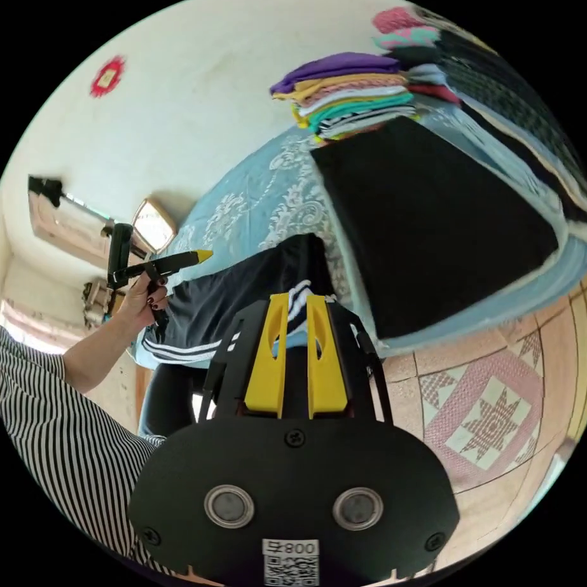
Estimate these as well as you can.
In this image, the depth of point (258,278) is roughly 19.9 inches.
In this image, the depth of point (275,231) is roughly 23.7 inches.
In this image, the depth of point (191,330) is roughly 25.4 inches.
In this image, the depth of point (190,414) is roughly 24.9 inches.
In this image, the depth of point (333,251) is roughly 17.4 inches.
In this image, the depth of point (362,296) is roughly 11.7 inches.
